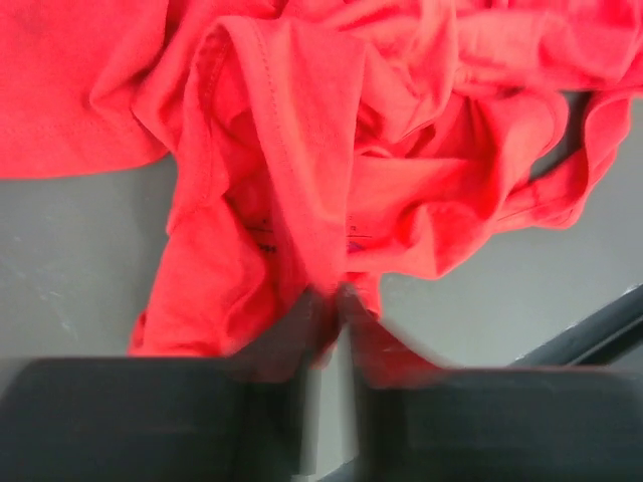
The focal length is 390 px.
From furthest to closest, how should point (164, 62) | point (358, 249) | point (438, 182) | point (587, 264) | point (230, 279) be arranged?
point (587, 264), point (438, 182), point (358, 249), point (230, 279), point (164, 62)

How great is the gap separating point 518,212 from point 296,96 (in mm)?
163

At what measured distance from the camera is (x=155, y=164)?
18.1 cm

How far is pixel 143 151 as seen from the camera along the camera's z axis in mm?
173

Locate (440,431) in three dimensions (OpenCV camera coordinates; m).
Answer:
(0.009, 0.015, 0.031)

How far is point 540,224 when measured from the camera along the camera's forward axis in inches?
9.34

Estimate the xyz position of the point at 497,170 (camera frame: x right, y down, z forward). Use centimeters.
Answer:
(8.7, -3.6, 19.8)

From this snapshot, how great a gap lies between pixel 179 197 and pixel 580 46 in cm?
23.4

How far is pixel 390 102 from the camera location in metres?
0.153

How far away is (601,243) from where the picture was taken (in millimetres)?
274

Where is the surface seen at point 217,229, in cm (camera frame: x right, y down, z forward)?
(-4.5, -0.5, 16.2)

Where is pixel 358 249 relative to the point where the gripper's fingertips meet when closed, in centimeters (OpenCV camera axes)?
(1.4, -1.5, 4.1)

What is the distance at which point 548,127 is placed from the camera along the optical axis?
20.7 centimetres

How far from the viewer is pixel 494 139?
20.4 cm

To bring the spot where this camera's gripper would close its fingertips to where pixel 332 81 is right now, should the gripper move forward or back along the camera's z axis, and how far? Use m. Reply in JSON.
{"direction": "back", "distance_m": 0.022}

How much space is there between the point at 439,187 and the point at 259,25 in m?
0.128

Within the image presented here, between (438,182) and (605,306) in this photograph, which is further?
(605,306)

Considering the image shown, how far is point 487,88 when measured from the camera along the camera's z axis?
0.219 metres

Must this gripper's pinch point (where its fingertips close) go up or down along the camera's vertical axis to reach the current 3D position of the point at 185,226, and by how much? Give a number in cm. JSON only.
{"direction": "up", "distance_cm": 2.5}

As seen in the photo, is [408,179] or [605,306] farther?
[605,306]

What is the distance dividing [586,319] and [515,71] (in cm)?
17.8

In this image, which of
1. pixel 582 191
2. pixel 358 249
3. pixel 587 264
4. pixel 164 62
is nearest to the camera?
pixel 164 62

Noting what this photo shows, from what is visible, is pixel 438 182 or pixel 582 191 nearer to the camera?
pixel 438 182

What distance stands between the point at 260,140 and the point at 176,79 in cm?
5.0

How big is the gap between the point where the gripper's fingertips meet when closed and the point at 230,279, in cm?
4.5

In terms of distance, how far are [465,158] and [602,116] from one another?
0.323 ft

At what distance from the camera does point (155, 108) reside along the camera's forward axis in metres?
0.153
